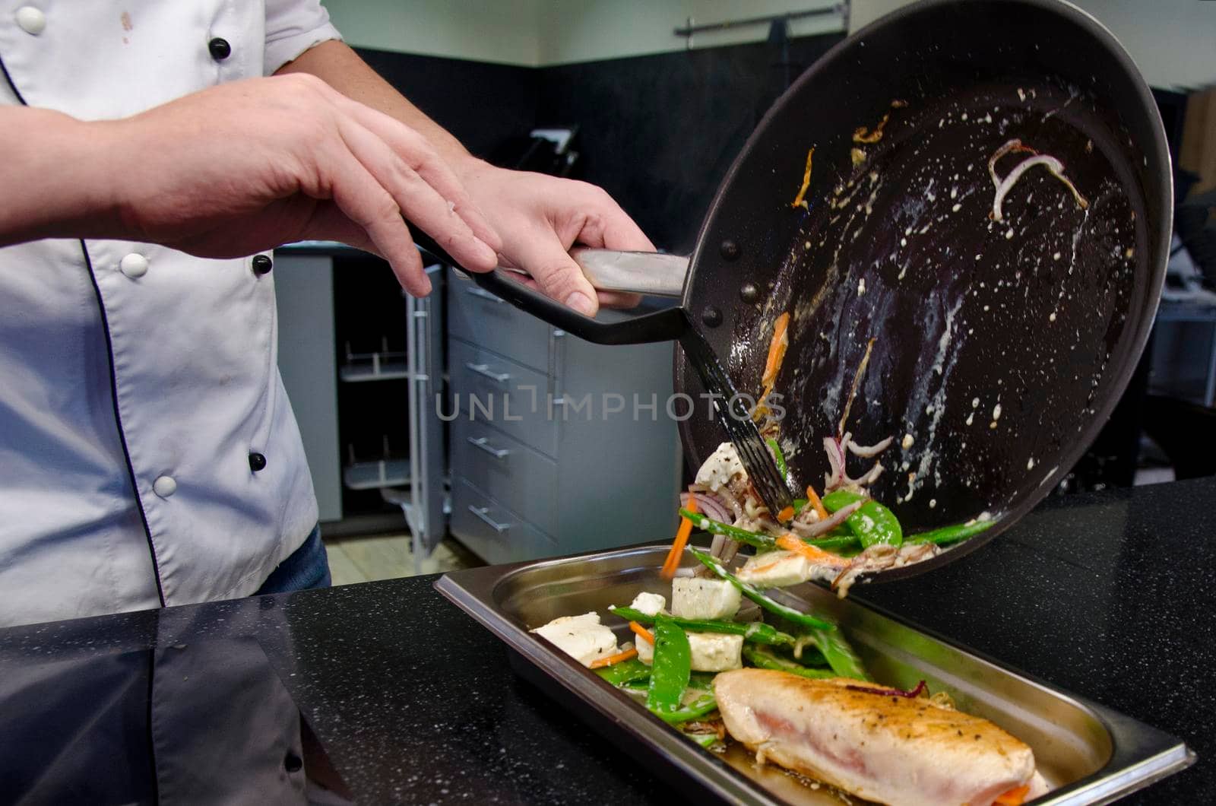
1. Quick check: how far is the feta cheese cube at x=703, y=652 from the green bean at x=715, y=626?
Approximately 1.7 centimeters
2. What is the maximum extent of the feta cheese cube at x=703, y=652?
Approximately 5.8 centimeters
3. So how far away from us is the green bean at x=715, y=626 in this picture?
Approximately 74.1 centimeters
